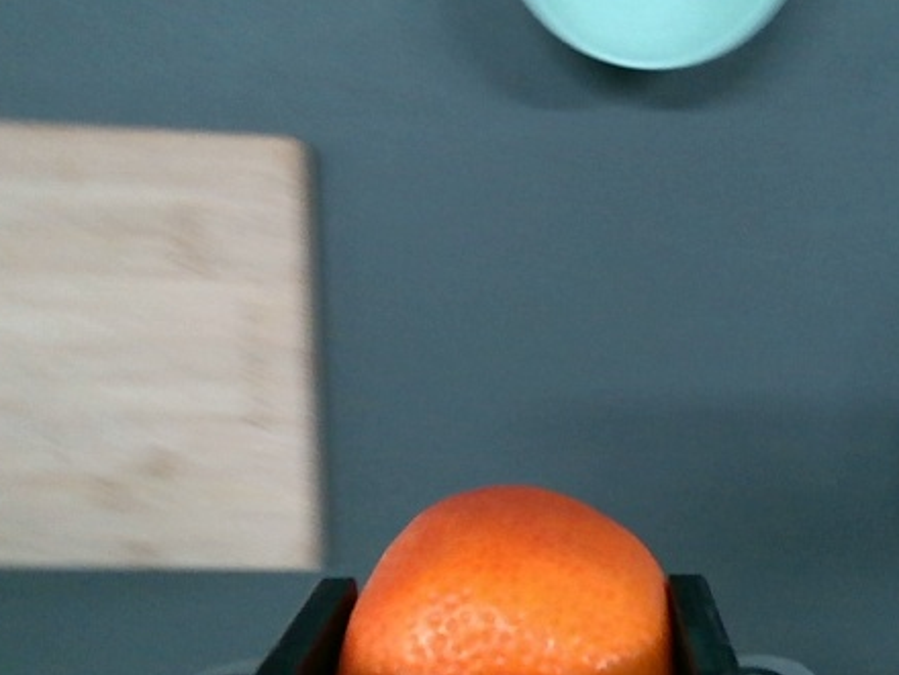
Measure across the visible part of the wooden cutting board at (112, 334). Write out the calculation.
Real size ≈ 23.9 cm
Endpoints: (112, 129), (112, 565)
Apparent size = 565 - 129 = 436 px
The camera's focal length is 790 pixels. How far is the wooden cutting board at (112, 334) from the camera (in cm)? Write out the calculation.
Depth = focal length * real size / apparent size = 790 * 23.9 / 436 = 43.3 cm
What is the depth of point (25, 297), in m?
0.405
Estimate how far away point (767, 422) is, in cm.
46.0
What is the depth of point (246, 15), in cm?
39.2
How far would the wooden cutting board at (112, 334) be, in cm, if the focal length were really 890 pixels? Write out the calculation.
Depth = focal length * real size / apparent size = 890 * 23.9 / 436 = 48.8 cm
